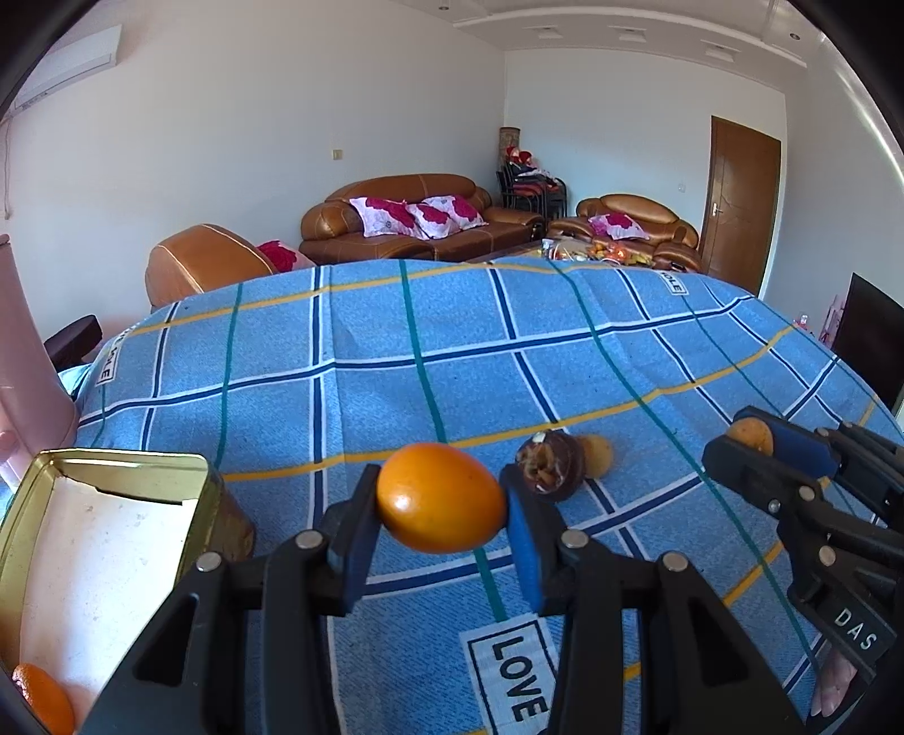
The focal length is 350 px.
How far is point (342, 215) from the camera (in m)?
2.12
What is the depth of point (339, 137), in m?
2.13
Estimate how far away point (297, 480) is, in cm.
18.7
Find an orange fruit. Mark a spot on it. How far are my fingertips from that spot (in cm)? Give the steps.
Where the fingertips would meet: pixel (441, 476), depth ~ 13.1 cm
Orange fruit: pixel (440, 501), depth ~ 9.3 cm
Forward = object depth - fingertip depth = 9.3 - 13.1 = -3.8 cm
Right of the fingertips ~ 0.0 cm
Down from the fingertips ~ -0.3 cm
Total distance = sqrt(forward**2 + right**2 + down**2) = sqrt((-3.8)**2 + 0.0**2 + (-0.3)**2) = 3.8 cm
